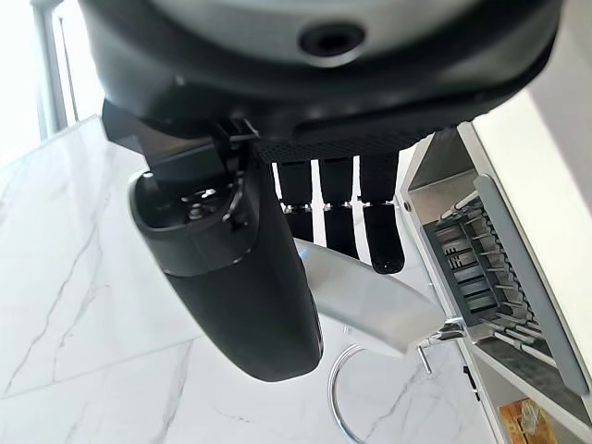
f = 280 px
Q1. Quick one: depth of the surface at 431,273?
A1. approx. 60.4 cm

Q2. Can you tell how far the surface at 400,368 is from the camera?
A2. approx. 63.4 cm

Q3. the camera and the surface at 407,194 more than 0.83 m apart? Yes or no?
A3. no

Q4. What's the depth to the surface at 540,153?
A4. approx. 16.9 cm

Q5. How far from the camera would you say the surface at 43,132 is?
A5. approx. 112.5 cm

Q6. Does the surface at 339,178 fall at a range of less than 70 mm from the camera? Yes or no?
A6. no

